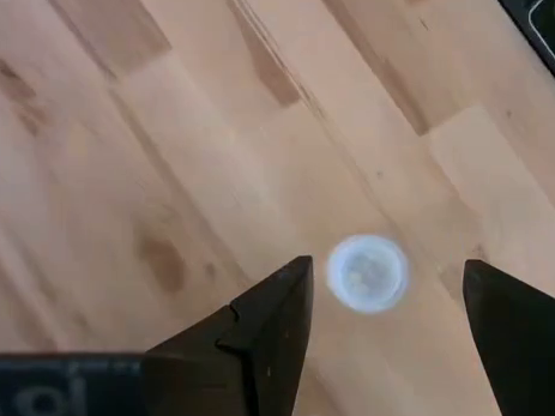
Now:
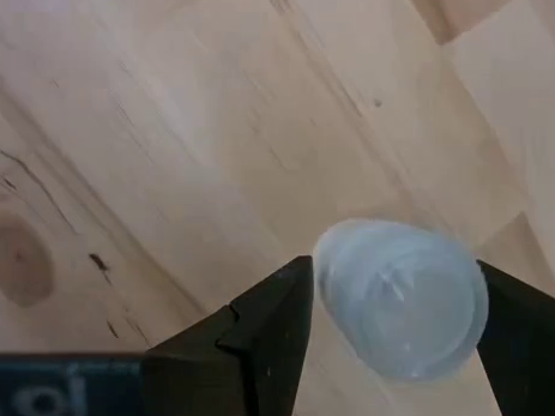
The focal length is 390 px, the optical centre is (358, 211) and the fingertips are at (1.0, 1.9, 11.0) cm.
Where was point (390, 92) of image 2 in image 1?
[387, 167]
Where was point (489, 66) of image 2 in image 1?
[454, 149]
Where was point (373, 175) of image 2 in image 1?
[375, 218]
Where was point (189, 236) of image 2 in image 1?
[263, 255]
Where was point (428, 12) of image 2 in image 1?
[411, 116]
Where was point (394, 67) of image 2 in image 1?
[390, 152]
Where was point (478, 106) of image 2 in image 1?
[447, 174]
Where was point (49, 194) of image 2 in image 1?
[185, 227]
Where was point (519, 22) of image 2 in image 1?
[475, 119]
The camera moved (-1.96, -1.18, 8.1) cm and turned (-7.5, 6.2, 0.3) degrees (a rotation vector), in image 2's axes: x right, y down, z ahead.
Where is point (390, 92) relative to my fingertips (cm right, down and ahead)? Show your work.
In image 1: (387, 167)
Lens distortion: small
With the camera's turn undone = (387, 167) rotated by (7.5, -6.2, -0.3) degrees = (344, 114)
Shift in x = 344 - 390 = -46 px
Pixels from centre = 344 - 358 = -14 px
Depth = (focal length · move right - pixels from centre · move ahead) / shift = (390 · (-1.96) - (-14) · 8.1) / (-46) = (-764.4 - (-113.4)) / (-46) = -651 / (-46) = 14.2 cm
Right of the camera = (x - centre x) · depth / focal length = (390 - 358) · 14.2 / 390 = 1.2 cm
Down from the camera = (y - centre y) · depth / focal length = (92 - 211) · 14.2 / 390 = -4.3 cm
Offset = (right, down, depth) - fingertips = (1.2, -4.3, 14.2) - (1.0, 1.9, 11.0) = (0.2, -6.2, 3.2) cm
Between the fingers? no
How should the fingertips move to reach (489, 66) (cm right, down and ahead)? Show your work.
In image 1: (454, 149)
Lens distortion: small
With the camera's turn undone = (454, 149) rotated by (7.5, -6.2, -0.3) degrees = (412, 97)
Shift in x = 412 - 489 = -77 px
Pixels from centre = 412 - 358 = 54 px
Depth = (focal length · move right - pixels from centre · move ahead) / shift = (390 · (-1.96) - 54 · 8.1) / (-77) = (-764.4 - 437.4) / (-77) = -1201.8 / (-77) = 15.6 cm
Right of the camera = (x - centre x) · depth / focal length = (489 - 358) · 15.6 / 390 = 5.2 cm
Down from the camera = (y - centre y) · depth / focal length = (66 - 211) · 15.6 / 390 = -5.8 cm
Offset = (right, down, depth) - fingertips = (5.2, -5.8, 15.6) - (1.0, 1.9, 11.0) = (4.2, -7.7, 4.6) cm
Between the fingers? no
